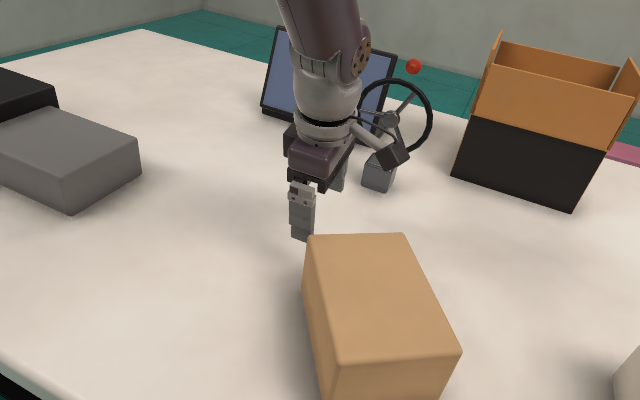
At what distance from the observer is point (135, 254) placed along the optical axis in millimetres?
561

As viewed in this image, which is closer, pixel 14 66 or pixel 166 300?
pixel 166 300

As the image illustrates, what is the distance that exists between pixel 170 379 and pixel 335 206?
363 millimetres

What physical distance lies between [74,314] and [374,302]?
0.33 meters

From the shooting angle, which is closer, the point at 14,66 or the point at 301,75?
the point at 301,75

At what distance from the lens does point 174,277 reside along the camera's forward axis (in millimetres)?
537

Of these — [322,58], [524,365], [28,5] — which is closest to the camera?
[322,58]

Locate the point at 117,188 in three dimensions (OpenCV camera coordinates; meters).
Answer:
(-0.311, -0.018, 0.662)

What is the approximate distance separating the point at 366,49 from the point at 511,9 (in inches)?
146.67

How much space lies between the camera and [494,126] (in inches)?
29.17

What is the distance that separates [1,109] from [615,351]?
90.5 centimetres

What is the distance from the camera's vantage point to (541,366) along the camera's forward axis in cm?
49.5

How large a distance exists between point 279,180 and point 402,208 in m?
0.21

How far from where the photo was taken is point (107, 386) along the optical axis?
41.6 cm

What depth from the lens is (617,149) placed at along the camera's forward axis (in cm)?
241.4

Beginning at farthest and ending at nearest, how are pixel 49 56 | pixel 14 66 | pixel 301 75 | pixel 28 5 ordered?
pixel 28 5, pixel 49 56, pixel 14 66, pixel 301 75

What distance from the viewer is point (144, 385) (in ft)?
1.38

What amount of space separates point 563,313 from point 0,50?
3659 millimetres

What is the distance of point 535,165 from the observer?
74.5cm

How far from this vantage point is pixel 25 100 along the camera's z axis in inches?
26.57

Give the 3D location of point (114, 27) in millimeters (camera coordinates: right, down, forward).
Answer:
(-1782, -1496, 3735)

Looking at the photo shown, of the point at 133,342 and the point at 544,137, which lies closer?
the point at 133,342

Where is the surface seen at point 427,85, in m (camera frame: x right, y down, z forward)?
(0.888, -0.946, 3.558)
